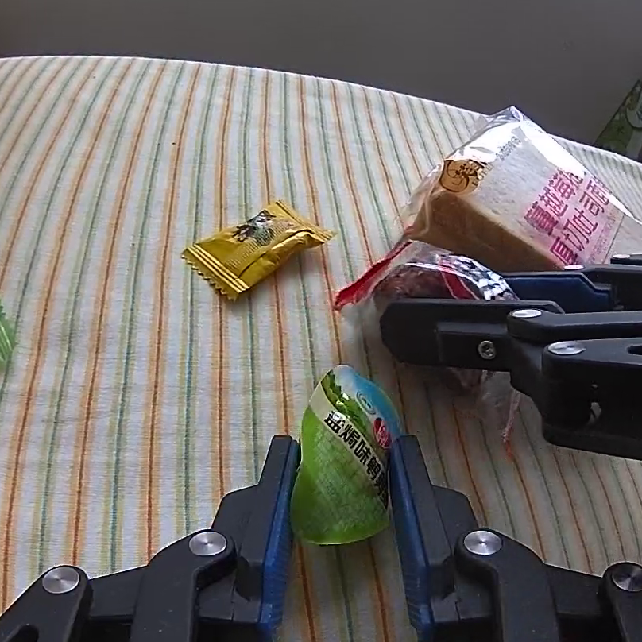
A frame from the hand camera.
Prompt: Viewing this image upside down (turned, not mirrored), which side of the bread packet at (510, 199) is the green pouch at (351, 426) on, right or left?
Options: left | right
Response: right

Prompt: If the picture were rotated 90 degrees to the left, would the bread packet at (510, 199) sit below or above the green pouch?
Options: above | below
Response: above

